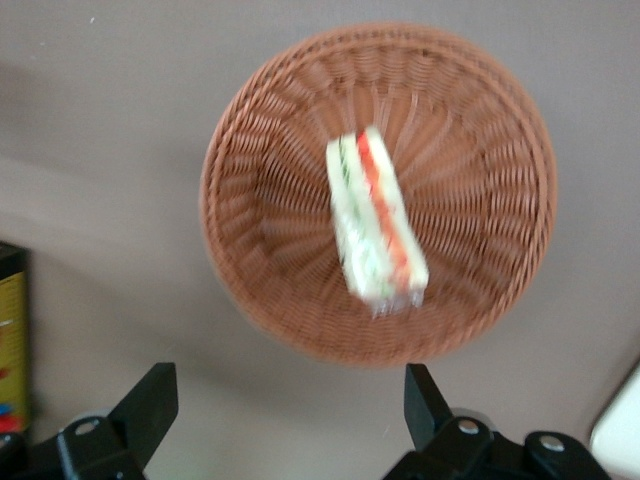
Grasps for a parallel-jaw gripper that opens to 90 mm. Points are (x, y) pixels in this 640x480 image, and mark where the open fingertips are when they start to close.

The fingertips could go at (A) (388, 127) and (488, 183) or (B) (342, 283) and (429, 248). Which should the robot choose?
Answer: B

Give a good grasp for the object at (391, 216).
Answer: [[333, 268], [432, 246]]

